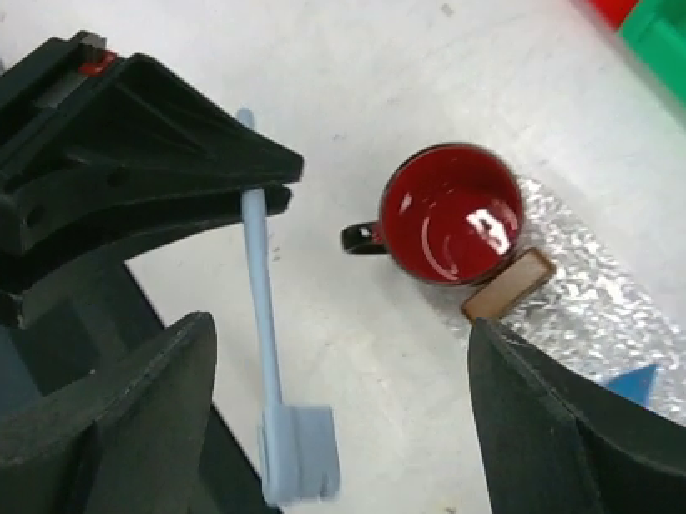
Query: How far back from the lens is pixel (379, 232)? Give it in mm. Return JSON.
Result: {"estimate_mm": 406}
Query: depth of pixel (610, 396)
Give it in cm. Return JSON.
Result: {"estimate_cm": 9.6}
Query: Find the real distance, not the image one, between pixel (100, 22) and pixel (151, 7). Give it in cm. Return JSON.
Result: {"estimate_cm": 5.8}
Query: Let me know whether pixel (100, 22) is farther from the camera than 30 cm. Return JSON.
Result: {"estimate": true}
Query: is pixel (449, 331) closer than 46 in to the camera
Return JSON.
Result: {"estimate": true}
